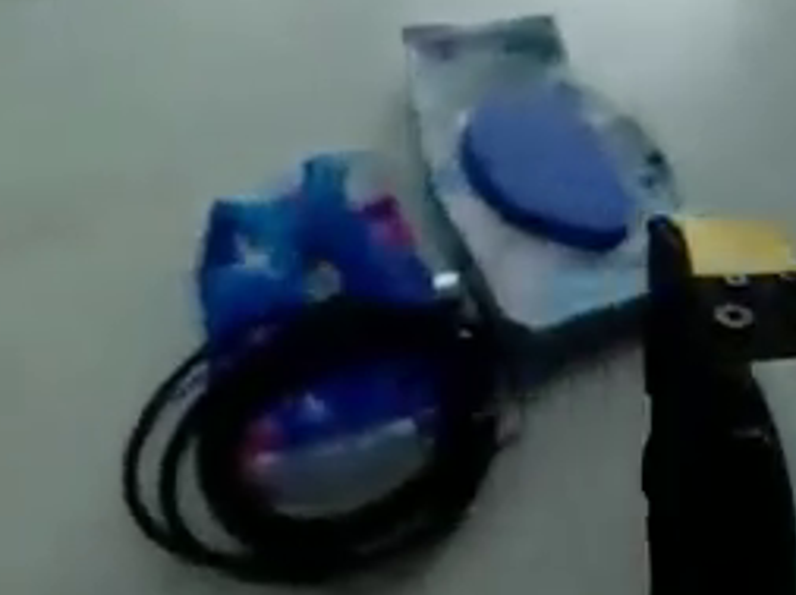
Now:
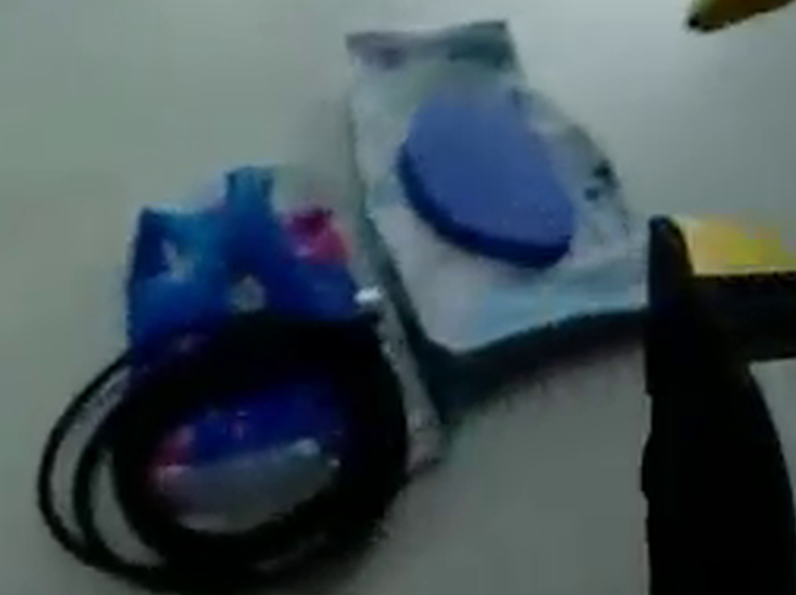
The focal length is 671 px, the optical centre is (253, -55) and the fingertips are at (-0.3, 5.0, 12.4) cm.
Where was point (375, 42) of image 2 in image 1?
[431, 34]
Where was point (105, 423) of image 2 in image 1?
[189, 414]
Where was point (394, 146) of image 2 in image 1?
[455, 135]
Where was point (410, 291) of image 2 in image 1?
[484, 273]
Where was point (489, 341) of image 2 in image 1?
[561, 320]
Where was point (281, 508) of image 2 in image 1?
[377, 490]
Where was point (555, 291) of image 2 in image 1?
[616, 273]
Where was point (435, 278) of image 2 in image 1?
[504, 262]
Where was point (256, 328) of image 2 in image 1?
[333, 315]
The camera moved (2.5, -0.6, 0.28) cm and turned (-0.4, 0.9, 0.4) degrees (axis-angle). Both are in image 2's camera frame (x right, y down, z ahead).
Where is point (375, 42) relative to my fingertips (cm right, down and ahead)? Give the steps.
Match in image 1: (431, 34)
Lens distortion: small
Corrected for the turn = (431, 34) rotated by (0.4, -0.9, -0.4) degrees = (420, 28)
Shift in x = 420 - 375 = 45 px
Pixels from centre = 420 - 253 = 167 px
Depth = (focal length * move right - pixels from centre * move ahead) / shift = (671 * 2.5 - 167 * 0.28) / 45 = (1677.5 - 46.76) / 45 = 1630.74 / 45 = 36.2 cm
Right of the camera = (x - centre x) * depth / focal length = (375 - 253) * 36.2 / 671 = 6.6 cm
Down from the camera = (y - centre y) * depth / focal length = (42 - (-55)) * 36.2 / 671 = 5.2 cm
From the fingertips = (right, down, depth) - fingertips = (6.6, 5.2, 36.2) - (-0.3, 5.0, 12.4) = (6.9, 0.2, 23.8) cm
If I closed now, would that point be between the fingertips? no
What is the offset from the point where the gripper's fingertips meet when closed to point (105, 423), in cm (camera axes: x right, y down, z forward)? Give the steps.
Match in image 1: (189, 414)
Lens distortion: too large to triangulate
Estimated depth ~ 17.9 cm
Right of the camera ~ -5.0 cm
Down from the camera ~ 16.0 cm
From the fingertips = (right, down, depth) - fingertips = (-5.0, 16.0, 17.9) - (-0.3, 5.0, 12.4) = (-4.7, 11.0, 5.5) cm
If I closed now, would that point be between the fingertips? no
